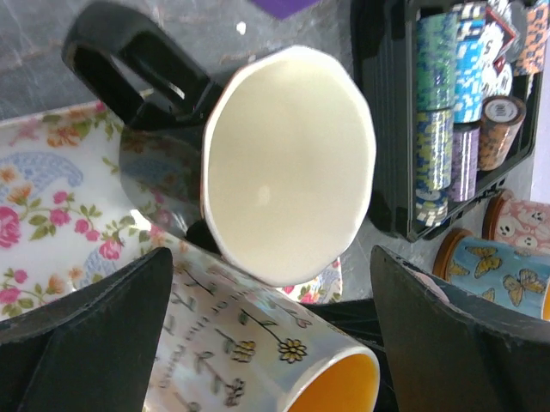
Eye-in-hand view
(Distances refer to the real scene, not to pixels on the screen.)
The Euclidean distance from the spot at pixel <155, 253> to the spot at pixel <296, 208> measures 2.3 inches.
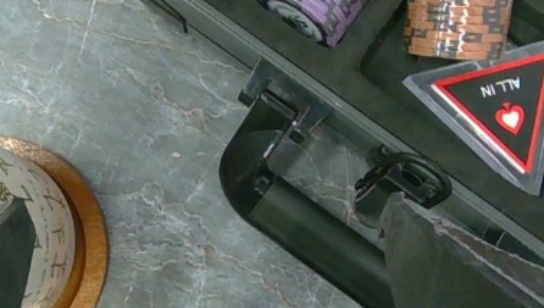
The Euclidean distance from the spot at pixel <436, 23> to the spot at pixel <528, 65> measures 2.0 inches.
